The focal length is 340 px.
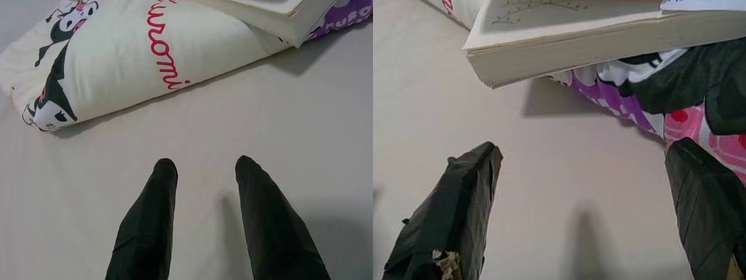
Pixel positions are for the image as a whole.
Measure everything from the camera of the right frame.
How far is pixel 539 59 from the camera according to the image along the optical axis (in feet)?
0.623

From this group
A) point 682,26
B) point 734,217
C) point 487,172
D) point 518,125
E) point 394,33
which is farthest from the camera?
point 394,33

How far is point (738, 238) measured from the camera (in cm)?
6.9

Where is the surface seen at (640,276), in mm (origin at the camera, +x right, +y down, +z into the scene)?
(42, 71, 185)

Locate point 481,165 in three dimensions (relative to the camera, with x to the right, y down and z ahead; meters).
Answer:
(-0.021, 0.007, 0.090)

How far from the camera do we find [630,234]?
0.187 meters

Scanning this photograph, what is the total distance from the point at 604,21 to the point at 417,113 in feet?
0.618

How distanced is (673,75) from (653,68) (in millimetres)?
12

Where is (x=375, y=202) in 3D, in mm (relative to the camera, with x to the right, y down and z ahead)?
(-133, 45, 245)

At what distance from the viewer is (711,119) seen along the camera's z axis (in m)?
0.155

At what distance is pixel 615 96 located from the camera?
200 millimetres

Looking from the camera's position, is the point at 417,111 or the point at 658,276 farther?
the point at 417,111

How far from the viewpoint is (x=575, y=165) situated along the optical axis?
0.711 ft

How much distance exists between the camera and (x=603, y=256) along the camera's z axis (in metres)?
0.189

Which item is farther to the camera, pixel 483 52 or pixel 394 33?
pixel 394 33

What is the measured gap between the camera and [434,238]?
0.067 meters

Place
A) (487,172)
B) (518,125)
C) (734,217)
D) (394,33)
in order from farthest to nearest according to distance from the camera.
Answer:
(394,33) > (518,125) > (487,172) > (734,217)

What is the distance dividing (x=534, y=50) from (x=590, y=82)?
0.043m

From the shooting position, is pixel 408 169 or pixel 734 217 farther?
pixel 408 169

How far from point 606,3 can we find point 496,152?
10.4 centimetres

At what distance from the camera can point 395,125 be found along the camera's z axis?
28.2 centimetres
